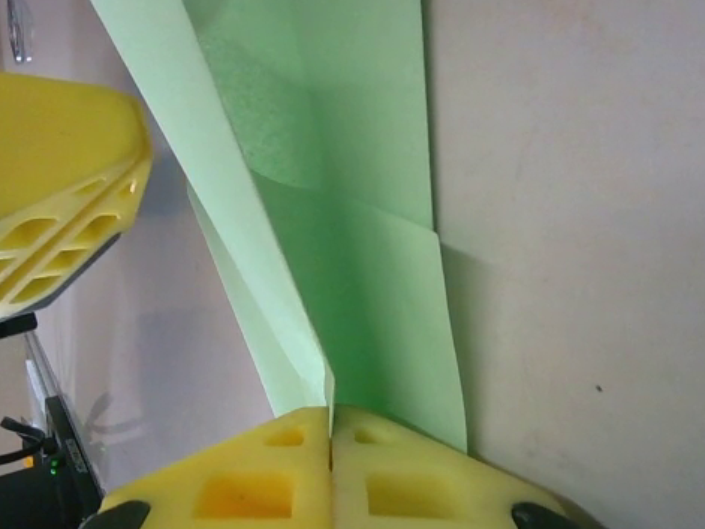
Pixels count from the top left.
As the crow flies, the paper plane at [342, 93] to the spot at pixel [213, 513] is 60 millimetres.
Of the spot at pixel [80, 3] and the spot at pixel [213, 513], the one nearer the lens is the spot at pixel [213, 513].
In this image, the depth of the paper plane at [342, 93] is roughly 88 millimetres.
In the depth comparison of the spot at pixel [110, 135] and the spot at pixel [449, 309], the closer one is the spot at pixel [449, 309].
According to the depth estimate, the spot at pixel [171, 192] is 173 millimetres from the camera.
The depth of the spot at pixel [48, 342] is 488 millimetres.
